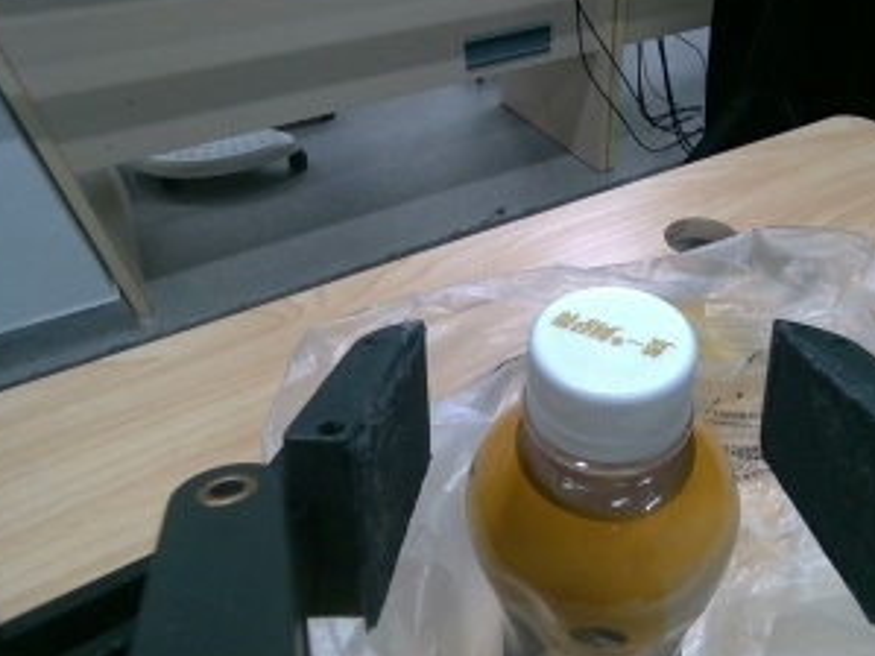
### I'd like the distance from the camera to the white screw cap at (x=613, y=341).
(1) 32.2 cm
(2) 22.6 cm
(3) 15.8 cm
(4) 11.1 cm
(4)

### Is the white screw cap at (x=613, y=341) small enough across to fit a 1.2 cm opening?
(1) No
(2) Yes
(1)

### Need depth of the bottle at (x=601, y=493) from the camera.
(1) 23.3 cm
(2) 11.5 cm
(2)

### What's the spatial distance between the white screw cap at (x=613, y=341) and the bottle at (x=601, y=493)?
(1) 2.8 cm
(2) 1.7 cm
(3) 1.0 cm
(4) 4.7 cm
(1)

